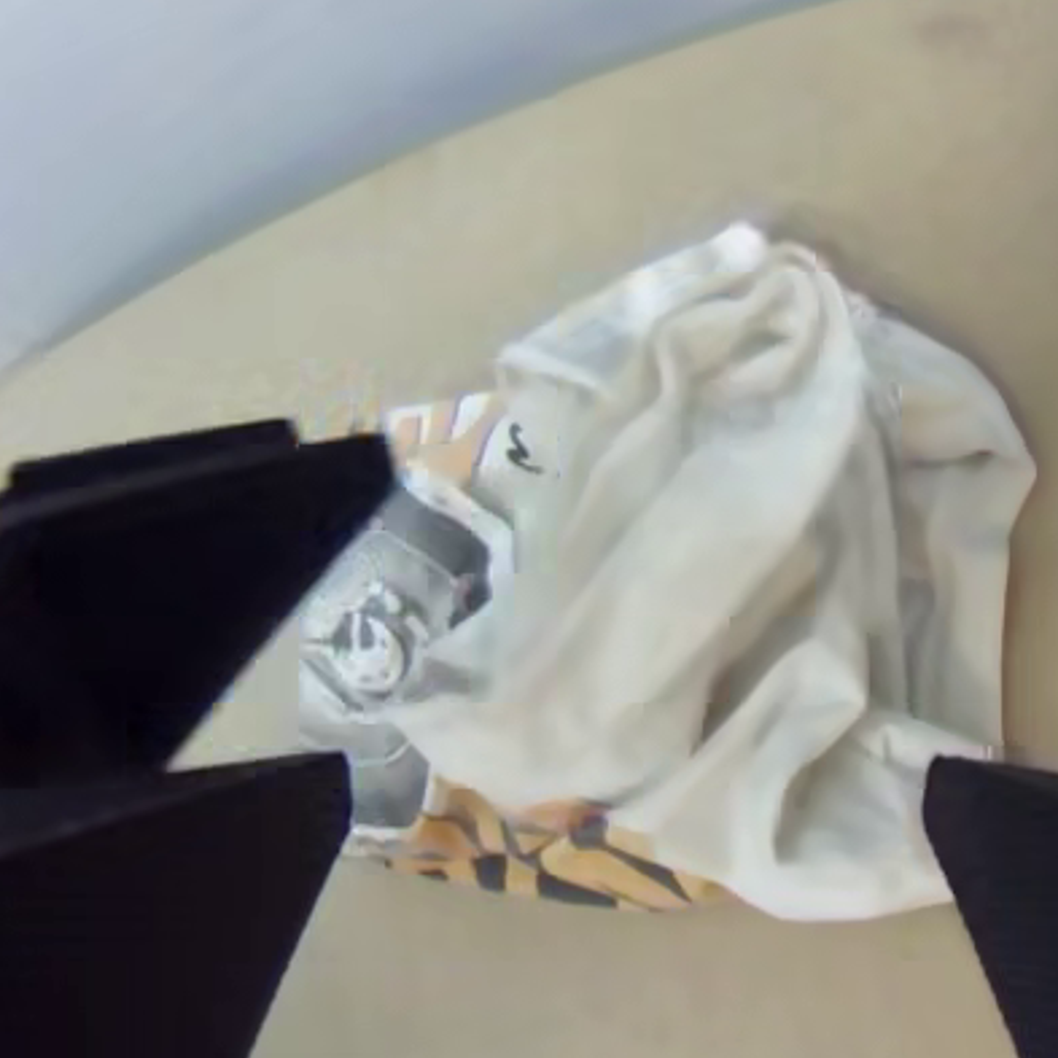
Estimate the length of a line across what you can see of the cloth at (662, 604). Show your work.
Actual size ≈ 25.6 cm
Edge pixels: (625, 904), (707, 244)
Size in the image = √((707 − 625)² + (904 − 244)²) = 665 px
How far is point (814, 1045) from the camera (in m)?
0.294
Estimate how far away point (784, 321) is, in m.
0.329
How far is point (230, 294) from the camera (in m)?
0.546
